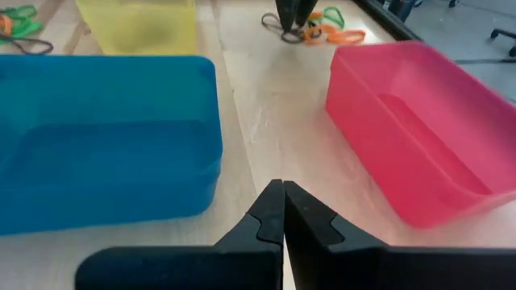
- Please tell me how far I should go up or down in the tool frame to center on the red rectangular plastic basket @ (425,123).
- It's 1.1 inches down.
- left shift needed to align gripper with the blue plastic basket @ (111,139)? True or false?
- true
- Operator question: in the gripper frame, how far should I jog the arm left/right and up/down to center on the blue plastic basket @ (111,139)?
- Move 5.8 inches to the left and 0.9 inches down.
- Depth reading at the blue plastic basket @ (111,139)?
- About 9.6 inches.
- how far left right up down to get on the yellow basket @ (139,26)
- 5.9 inches to the left and 3.1 inches up.
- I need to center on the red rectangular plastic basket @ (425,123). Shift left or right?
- My answer: right.
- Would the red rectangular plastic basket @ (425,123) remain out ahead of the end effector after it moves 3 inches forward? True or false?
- true
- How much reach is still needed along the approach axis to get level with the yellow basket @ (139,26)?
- The yellow basket @ (139,26): 9.3 inches.
